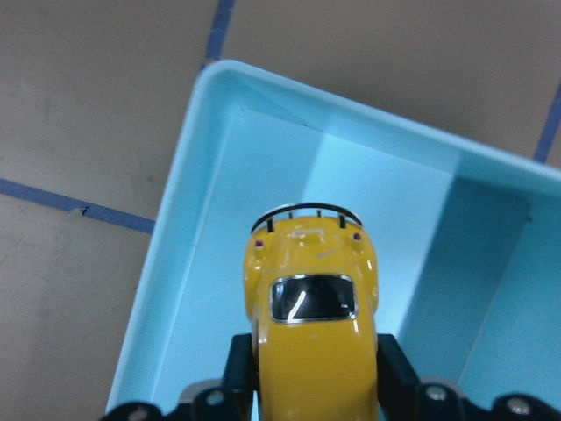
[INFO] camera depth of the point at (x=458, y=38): 26.8cm.
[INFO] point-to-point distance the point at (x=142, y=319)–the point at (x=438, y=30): 25.2cm.
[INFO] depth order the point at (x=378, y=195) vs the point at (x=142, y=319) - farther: The point at (x=378, y=195).
